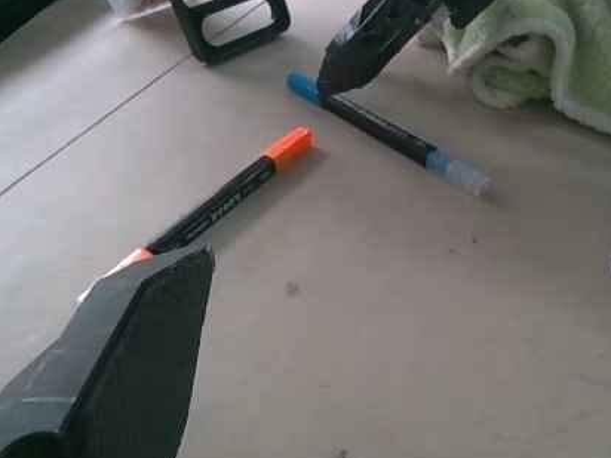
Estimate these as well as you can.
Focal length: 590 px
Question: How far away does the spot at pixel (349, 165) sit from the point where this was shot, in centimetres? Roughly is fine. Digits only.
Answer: 29

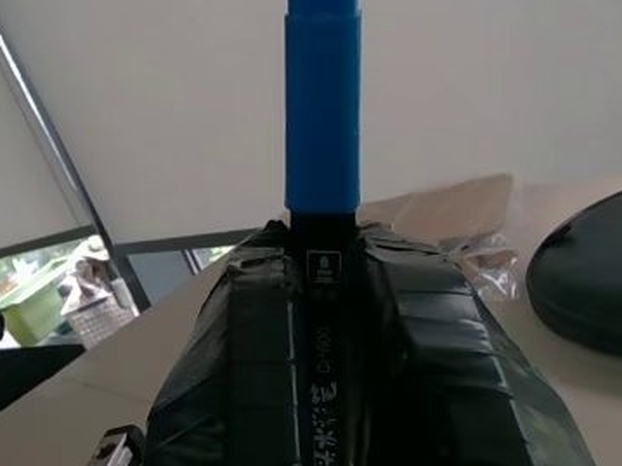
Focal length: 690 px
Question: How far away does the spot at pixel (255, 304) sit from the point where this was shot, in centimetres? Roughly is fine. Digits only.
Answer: 7

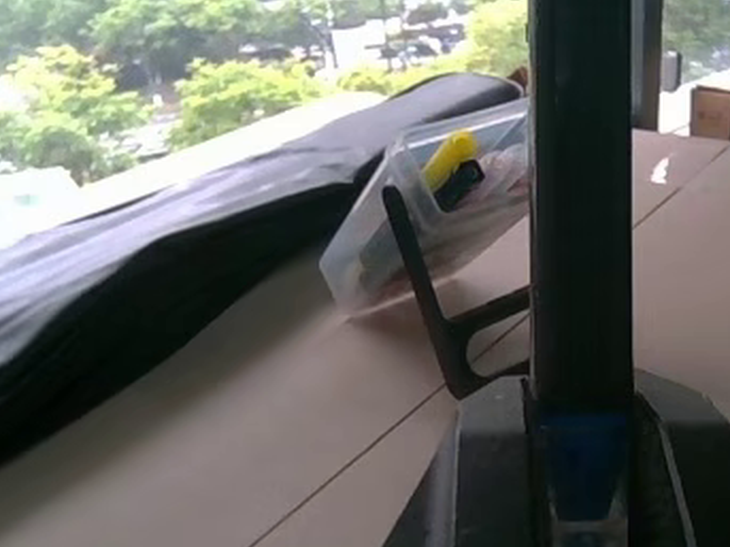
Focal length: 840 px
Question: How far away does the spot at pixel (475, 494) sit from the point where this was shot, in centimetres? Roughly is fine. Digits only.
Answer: 7

